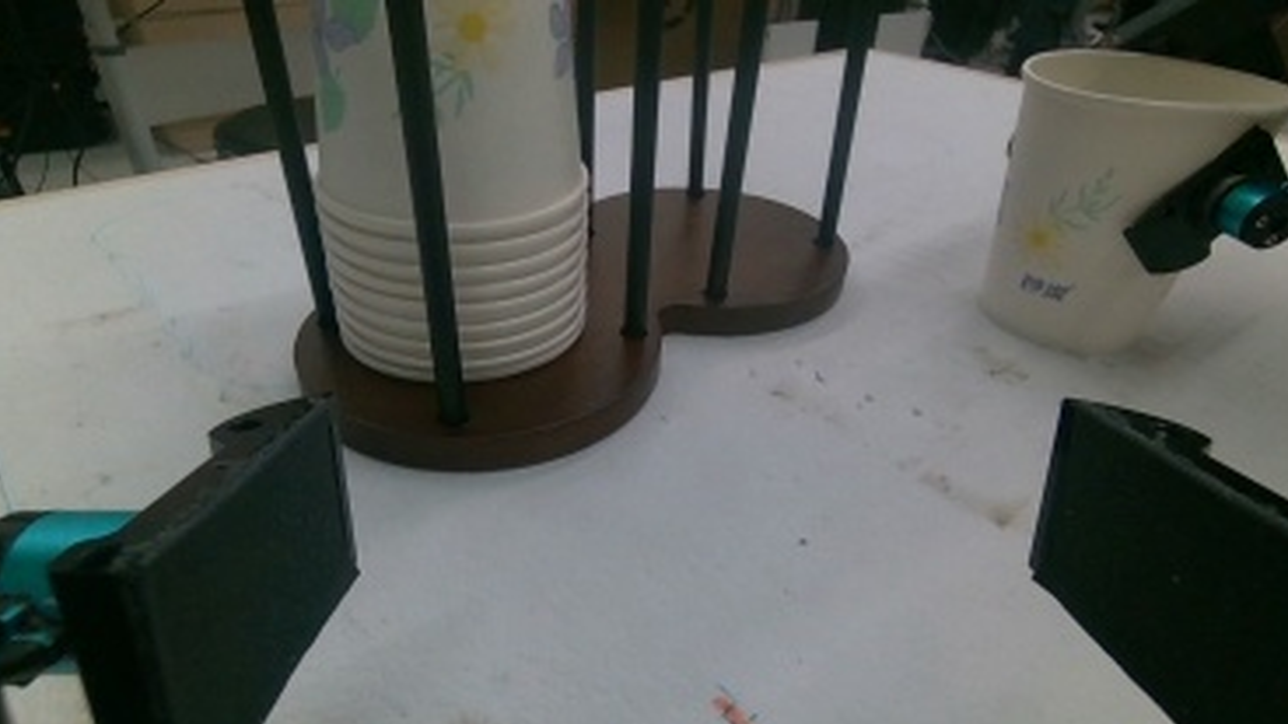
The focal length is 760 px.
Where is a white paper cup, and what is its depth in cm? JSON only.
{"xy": [1132, 117], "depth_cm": 20.8}
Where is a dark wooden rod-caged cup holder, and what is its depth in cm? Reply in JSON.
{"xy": [712, 264], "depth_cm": 24.4}
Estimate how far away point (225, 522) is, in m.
0.070
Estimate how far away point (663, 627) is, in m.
0.155
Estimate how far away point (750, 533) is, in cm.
17.8
